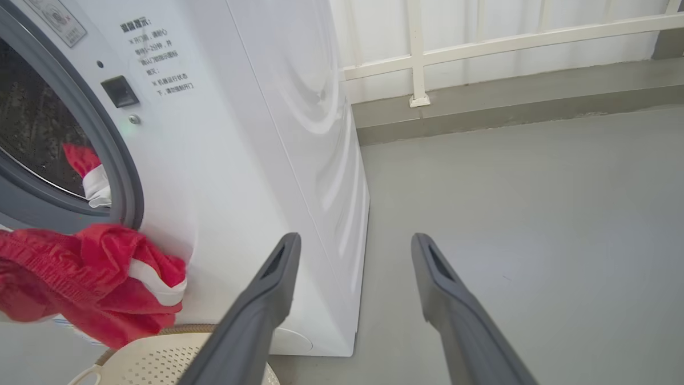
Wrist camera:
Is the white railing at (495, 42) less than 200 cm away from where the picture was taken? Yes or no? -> Yes.
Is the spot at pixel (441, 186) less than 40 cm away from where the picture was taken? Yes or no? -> No.
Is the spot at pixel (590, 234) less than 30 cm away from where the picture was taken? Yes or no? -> No.
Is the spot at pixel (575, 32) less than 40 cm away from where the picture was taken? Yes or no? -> No.
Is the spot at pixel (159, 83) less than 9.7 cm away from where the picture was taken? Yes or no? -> No.
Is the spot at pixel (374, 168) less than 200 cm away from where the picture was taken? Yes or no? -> Yes.
